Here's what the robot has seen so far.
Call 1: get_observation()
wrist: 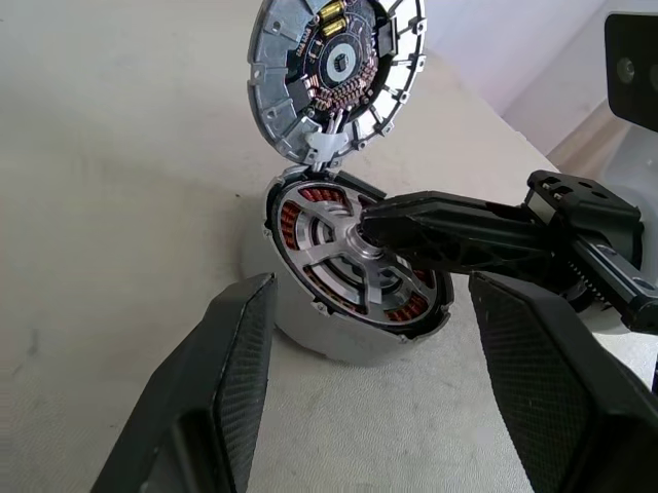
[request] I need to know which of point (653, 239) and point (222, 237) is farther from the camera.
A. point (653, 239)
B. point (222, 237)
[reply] B
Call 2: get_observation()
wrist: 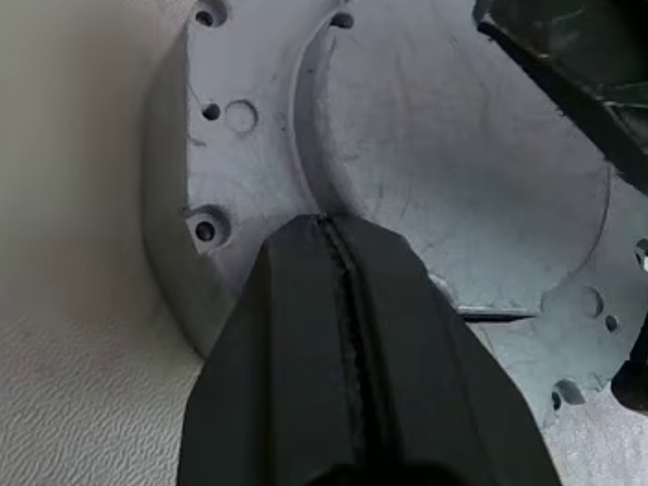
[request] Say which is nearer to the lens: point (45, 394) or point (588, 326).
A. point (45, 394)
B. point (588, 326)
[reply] A
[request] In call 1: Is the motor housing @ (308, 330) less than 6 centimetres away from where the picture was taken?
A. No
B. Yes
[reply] A
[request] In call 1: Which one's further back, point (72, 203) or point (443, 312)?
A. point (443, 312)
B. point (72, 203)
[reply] A
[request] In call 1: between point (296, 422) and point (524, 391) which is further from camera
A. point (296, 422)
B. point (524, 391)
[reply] A
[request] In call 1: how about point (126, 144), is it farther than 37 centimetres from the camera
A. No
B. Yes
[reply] A
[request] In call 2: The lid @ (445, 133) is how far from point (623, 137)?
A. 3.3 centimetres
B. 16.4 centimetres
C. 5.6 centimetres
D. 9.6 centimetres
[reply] A
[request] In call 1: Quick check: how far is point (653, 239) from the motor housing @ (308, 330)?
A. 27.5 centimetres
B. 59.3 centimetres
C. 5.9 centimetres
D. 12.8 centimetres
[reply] D
